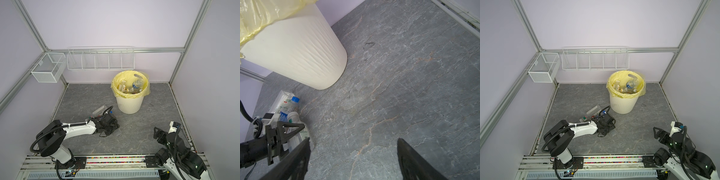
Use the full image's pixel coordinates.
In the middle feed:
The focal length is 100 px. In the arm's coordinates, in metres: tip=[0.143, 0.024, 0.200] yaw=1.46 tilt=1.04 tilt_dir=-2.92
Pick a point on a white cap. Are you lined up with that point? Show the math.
White cap: at (292, 114)
Where the gripper would land if lowered straight down: (391, 142)
Offset right in the picture: about -0.344 m
Offset up in the picture: about 0.097 m
Picture right, in the arm's axes = (cos(yaw), sin(yaw)) = (cos(1.46), sin(1.46)) = (0.111, 0.994)
Picture up, in the arm's axes = (-sin(yaw), cos(yaw)) = (-0.994, 0.111)
Move = offset right * picture right + offset up * picture up = -0.344 * (0.111, 0.994) + 0.097 * (-0.994, 0.111) = (-0.135, -0.331) m
New position = tip + move = (0.143, 0.024) + (-0.135, -0.331) = (0.008, -0.307) m
Distance to move = sqrt((-0.135)^2 + (-0.331)^2) = 0.357 m
Lined up (within 0.02 m)? 0.357 >= 0.02, so no
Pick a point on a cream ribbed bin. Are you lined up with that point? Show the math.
Cream ribbed bin: at (301, 54)
Where the gripper would land if lowered straight down: (391, 142)
Offset right in the picture: about -0.164 m
Offset up in the picture: about 0.199 m
Picture right, in the arm's axes = (cos(yaw), sin(yaw)) = (cos(1.46), sin(1.46)) = (0.111, 0.994)
Picture up, in the arm's axes = (-sin(yaw), cos(yaw)) = (-0.994, 0.111)
Move = offset right * picture right + offset up * picture up = -0.164 * (0.111, 0.994) + 0.199 * (-0.994, 0.111) = (-0.216, -0.141) m
New position = tip + move = (0.143, 0.024) + (-0.216, -0.141) = (-0.073, -0.117) m
Distance to move = sqrt((-0.216)^2 + (-0.141)^2) = 0.258 m
Lined up (within 0.02 m)? 0.258 >= 0.02, so no
